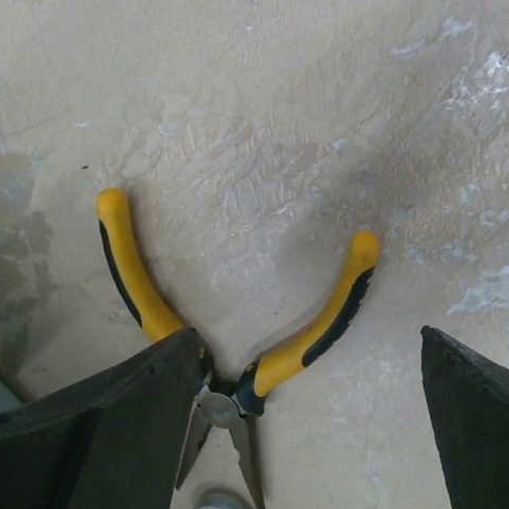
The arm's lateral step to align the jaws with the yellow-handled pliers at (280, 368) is 12 millimeters left.
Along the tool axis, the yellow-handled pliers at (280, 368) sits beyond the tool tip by 16 millimeters.
